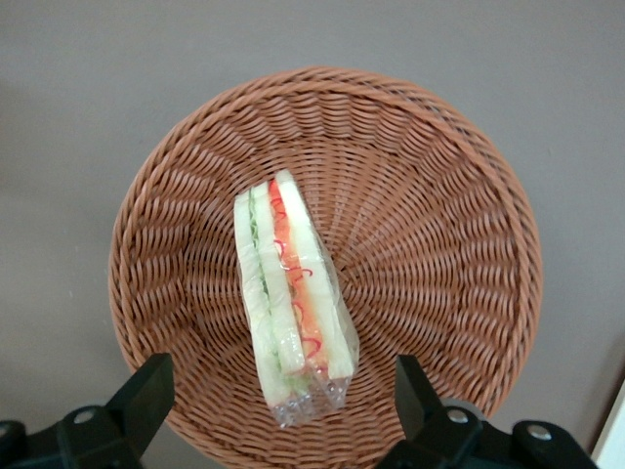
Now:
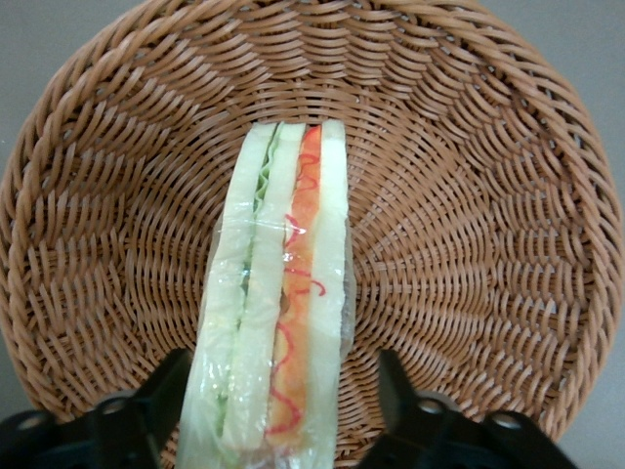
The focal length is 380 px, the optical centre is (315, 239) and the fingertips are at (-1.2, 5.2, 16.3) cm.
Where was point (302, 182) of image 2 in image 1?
[276, 217]
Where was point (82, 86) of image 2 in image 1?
[144, 192]
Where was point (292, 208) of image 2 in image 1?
[275, 234]
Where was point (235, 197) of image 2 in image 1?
[241, 245]
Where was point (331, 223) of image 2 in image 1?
[301, 232]
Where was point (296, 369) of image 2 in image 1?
[309, 320]
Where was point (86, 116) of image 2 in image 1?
[149, 209]
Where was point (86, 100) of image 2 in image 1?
[147, 199]
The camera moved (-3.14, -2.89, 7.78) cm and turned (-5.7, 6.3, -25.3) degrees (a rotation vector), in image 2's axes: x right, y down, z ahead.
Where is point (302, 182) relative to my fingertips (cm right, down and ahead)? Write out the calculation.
Same point in image 1: (276, 217)
Lens distortion: small
With the camera's turn undone = (276, 217) rotated by (5.7, -6.3, 25.3) degrees = (256, 155)
Disparity in x = 256 − 302 = -46 px
Pixels from centre = 256 − 315 = -59 px
Depth = (focal length × move right − pixels from centre × move ahead) / disparity = (380 × (-3.14) − (-59) × 7.78) / (-46) = (-1193.2 − (-459.02)) / (-46) = -734.18 / (-46) = 16.0 cm
Right of the camera = (x − centre x) × depth / focal length = (302 − 315) × 16.0 / 380 = -0.5 cm
Down from the camera = (y − centre y) × depth / focal length = (182 − 239) × 16.0 / 380 = -2.4 cm
From the fingertips = (right, down, depth) − fingertips = (-0.5, -2.4, 16.0) − (-1.2, 5.2, 16.3) = (0.7, -7.6, -0.3) cm
Would closing now pinch that exact spot? no
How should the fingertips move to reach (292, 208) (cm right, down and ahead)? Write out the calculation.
Same point in image 1: (275, 234)
Lens distortion: small
With the camera's turn undone = (275, 234) rotated by (5.7, -6.3, 25.3) degrees = (247, 170)
Disparity in x = 247 − 292 = -45 px
Pixels from centre = 247 − 315 = -68 px
Depth = (focal length × move right − pixels from centre × move ahead) / disparity = (380 × (-3.14) − (-68) × 7.78) / (-45) = (-1193.2 − (-529.04)) / (-45) = -664.16 / (-45) = 14.8 cm
Right of the camera = (x − centre x) × depth / focal length = (292 − 315) × 14.8 / 380 = -0.9 cm
Down from the camera = (y − centre y) × depth / focal length = (208 − 239) × 14.8 / 380 = -1.2 cm
From the fingertips = (right, down, depth) − fingertips = (-0.9, -1.2, 14.8) − (-1.2, 5.2, 16.3) = (0.3, -6.4, -1.5) cm
Would closing now pinch that exact spot? no
